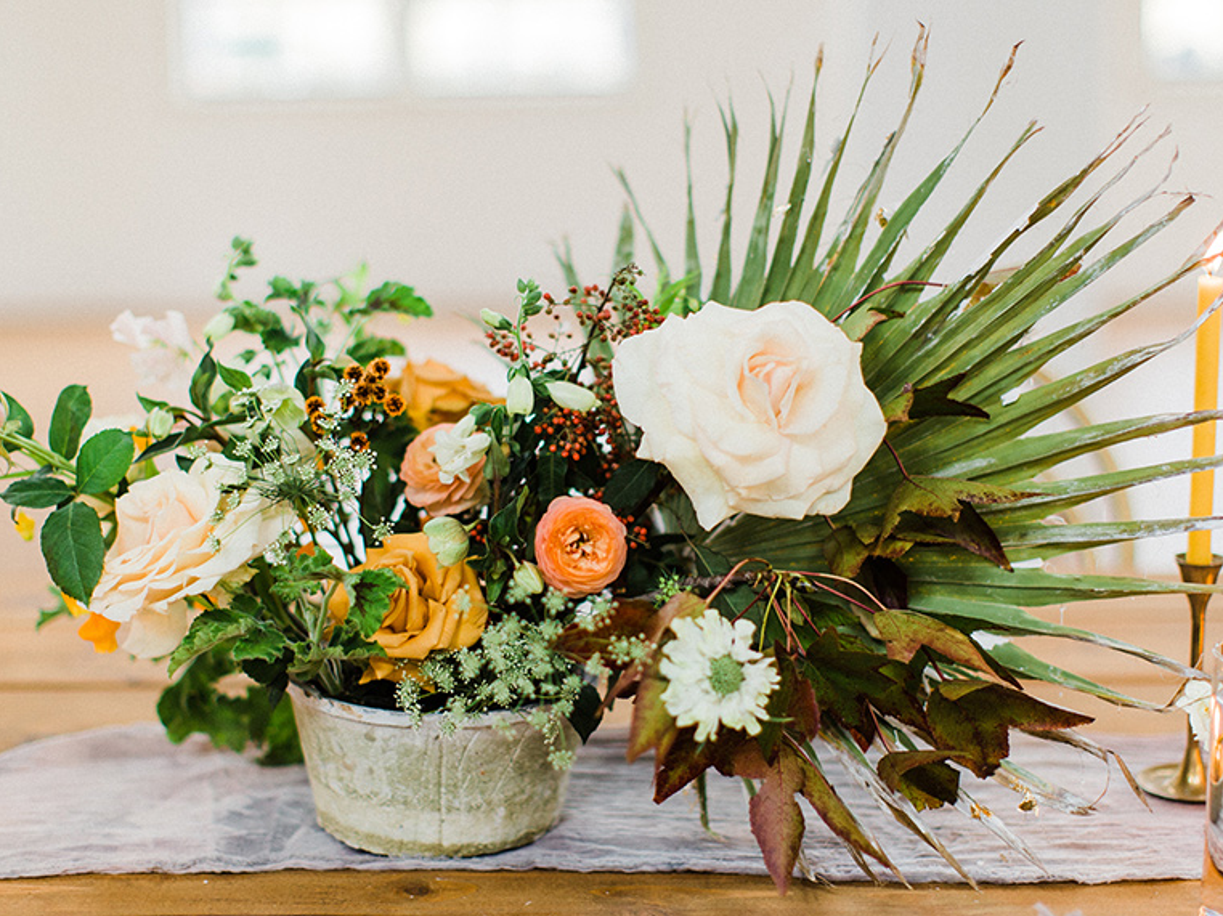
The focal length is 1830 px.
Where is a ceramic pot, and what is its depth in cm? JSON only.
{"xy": [427, 778], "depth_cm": 93.9}
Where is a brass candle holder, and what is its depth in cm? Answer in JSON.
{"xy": [1191, 764], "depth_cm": 102.9}
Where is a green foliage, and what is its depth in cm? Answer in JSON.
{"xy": [933, 462], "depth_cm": 94.4}
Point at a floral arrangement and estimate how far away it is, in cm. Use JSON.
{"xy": [642, 494], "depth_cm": 91.7}
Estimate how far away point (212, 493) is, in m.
0.899
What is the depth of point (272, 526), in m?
0.905
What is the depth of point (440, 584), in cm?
91.5
